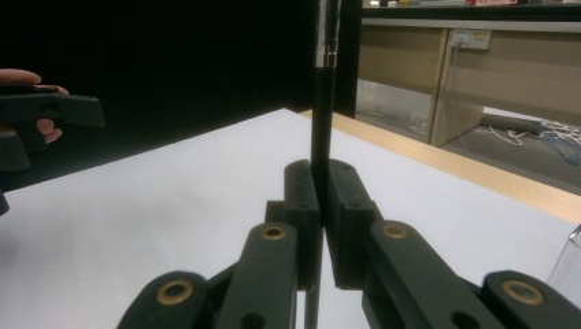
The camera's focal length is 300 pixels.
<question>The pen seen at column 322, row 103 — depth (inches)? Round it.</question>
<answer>It's about 4 in away.</answer>
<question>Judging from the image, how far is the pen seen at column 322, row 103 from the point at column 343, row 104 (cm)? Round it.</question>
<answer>Just about 139 cm.</answer>
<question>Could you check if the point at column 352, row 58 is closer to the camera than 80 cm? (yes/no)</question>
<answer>No</answer>
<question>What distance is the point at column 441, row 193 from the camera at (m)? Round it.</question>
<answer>The depth is 0.35 m.</answer>
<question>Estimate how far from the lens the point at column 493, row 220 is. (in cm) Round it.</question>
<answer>Its depth is about 30 cm.</answer>
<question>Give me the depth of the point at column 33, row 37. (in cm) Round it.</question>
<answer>Close to 64 cm.</answer>
